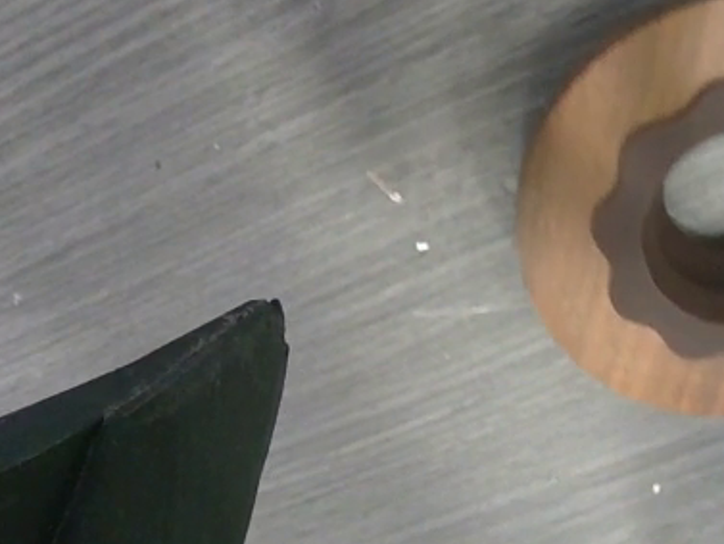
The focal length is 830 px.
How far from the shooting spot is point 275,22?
18.8cm

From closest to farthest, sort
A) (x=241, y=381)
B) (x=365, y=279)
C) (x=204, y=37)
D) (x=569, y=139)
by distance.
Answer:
(x=241, y=381) < (x=569, y=139) < (x=204, y=37) < (x=365, y=279)

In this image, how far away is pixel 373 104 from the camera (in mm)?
193

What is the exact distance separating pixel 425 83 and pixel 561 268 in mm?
53

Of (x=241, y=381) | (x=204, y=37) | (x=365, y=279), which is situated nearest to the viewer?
(x=241, y=381)

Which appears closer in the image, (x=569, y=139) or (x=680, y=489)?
(x=569, y=139)

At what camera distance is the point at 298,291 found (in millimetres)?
221

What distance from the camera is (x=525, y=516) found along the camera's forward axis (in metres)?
0.247

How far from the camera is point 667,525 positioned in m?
0.241

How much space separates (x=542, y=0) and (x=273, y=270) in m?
0.095

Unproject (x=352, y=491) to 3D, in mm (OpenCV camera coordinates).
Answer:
(-2, 64, 251)

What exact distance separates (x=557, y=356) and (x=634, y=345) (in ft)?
0.124

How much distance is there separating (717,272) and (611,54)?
0.212 feet

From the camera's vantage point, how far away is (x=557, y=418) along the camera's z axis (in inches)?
8.98

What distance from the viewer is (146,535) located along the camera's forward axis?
0.342ft

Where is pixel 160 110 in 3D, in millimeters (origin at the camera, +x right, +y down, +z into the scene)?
(-45, -38, 203)

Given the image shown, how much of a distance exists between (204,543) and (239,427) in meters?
0.018

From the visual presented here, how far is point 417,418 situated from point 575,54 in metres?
0.110

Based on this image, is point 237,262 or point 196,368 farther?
point 237,262

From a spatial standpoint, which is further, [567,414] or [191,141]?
[567,414]

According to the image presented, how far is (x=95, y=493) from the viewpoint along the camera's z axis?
0.305 feet

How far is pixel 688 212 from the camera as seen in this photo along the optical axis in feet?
0.629

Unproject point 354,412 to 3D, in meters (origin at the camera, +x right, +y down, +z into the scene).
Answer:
(-0.001, 0.039, 0.237)
